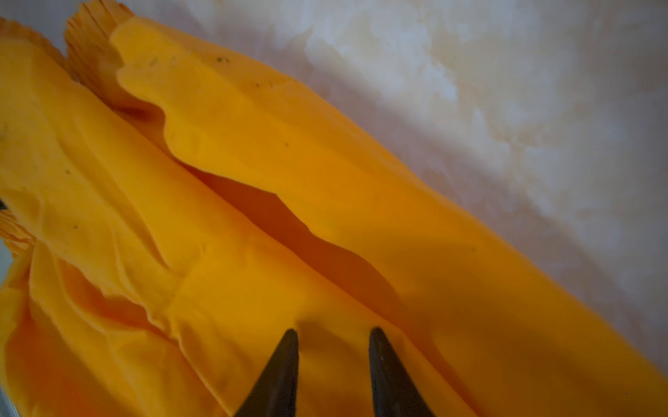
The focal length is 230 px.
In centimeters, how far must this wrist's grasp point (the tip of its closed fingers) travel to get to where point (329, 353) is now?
0.7

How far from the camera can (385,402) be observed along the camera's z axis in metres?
0.067

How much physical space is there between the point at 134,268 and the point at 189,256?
3.6 centimetres

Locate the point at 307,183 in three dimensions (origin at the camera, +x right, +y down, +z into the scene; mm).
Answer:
(-9, -9, 90)

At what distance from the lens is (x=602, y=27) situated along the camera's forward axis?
7.9cm

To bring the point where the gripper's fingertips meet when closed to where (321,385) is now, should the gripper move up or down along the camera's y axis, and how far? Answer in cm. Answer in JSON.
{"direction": "down", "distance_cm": 1.9}

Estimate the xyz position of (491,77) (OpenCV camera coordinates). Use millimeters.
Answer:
(61, -47, 90)

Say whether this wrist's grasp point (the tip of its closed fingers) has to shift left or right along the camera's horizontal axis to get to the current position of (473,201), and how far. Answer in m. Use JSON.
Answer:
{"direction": "right", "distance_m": 0.059}

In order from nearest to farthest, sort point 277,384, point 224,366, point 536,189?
1. point 277,384
2. point 536,189
3. point 224,366

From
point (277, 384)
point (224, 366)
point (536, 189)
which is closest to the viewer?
point (277, 384)

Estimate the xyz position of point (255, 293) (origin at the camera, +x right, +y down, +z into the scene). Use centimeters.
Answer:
(-3.4, 3.6, 10.5)

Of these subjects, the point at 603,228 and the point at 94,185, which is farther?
the point at 94,185

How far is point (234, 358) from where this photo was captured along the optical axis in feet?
0.370

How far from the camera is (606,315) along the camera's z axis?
85 mm

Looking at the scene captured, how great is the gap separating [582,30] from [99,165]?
21.2 cm

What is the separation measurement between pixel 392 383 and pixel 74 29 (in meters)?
0.224

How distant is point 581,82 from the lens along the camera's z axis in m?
0.082

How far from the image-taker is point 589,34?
80 mm

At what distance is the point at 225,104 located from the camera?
0.314 feet

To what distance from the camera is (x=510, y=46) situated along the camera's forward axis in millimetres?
87

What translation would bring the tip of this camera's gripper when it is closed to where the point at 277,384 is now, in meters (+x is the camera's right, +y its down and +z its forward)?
(-0.014, -0.004, -0.028)

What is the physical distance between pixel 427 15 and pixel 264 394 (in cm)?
13.7

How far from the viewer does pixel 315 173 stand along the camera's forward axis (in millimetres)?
90

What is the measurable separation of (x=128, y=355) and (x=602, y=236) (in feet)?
0.721

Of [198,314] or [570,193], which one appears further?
[198,314]
